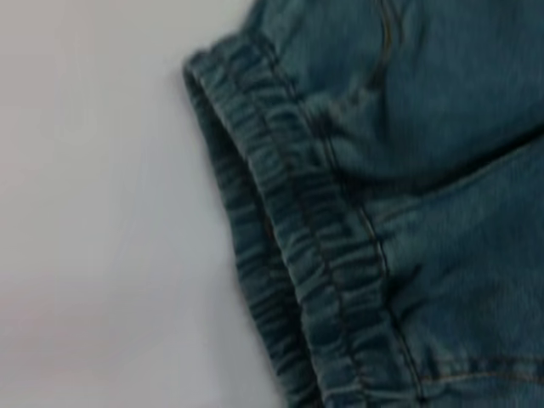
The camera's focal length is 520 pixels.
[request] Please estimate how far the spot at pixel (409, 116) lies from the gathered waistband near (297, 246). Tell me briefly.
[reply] Around 0.08 m.
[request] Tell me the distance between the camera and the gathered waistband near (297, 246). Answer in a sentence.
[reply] The camera is 0.23 m from the gathered waistband near (297, 246).
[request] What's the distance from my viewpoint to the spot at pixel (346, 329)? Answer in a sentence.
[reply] It's about 0.22 m away.
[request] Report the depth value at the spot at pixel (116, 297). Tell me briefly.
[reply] Somewhere near 0.24 m.
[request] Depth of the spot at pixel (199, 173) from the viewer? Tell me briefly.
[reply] 0.25 m from the camera.
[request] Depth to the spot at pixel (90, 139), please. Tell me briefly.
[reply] Maybe 0.26 m.
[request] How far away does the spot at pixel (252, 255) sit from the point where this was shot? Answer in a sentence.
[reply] It's roughly 0.24 m from the lens.
